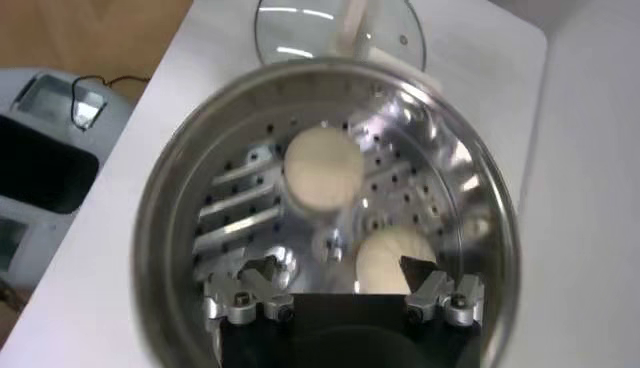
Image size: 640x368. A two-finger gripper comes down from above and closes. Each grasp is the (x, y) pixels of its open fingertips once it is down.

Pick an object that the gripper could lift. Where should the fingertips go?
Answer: [[284, 140], [358, 200]]

